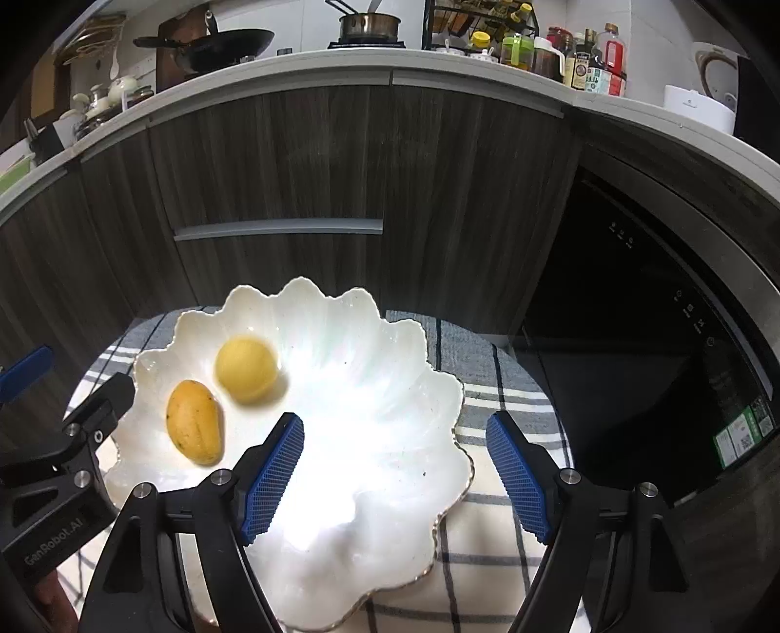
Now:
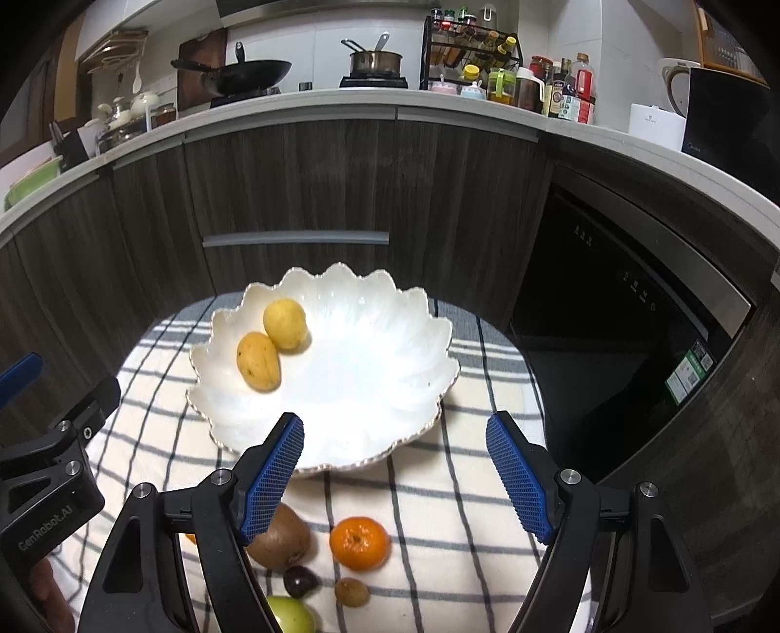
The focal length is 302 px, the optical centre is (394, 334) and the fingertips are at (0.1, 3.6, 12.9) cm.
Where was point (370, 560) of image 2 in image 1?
out of view
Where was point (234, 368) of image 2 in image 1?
[165, 432]
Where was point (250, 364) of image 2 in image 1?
[179, 433]
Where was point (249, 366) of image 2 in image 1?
[178, 436]
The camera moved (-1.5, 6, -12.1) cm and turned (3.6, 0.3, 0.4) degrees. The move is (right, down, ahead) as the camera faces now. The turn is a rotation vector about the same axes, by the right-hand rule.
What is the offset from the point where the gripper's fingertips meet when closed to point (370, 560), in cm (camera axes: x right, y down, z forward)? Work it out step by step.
Same point in image 1: out of view, so can't triangulate
Depth ≈ 18.0 cm
Right of the camera ≈ -1.9 cm
Down from the camera ≈ 17.1 cm
Offset = (right, down, depth) - fingertips = (-1.9, 17.1, 18.0) - (0.1, 3.6, 12.9) = (-2.0, 13.5, 5.1) cm
Between the fingers? no
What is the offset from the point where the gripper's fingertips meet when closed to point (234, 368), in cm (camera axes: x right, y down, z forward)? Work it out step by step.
Same point in image 1: (165, 432)
Lens distortion: too large to triangulate
Depth ≈ 31.5 cm
Right of the camera ≈ -18.8 cm
Down from the camera ≈ 4.0 cm
Offset = (right, down, depth) - fingertips = (-18.8, 4.0, 31.5) - (0.1, 3.6, 12.9) = (-18.9, 0.4, 18.6) cm
Between the fingers? no
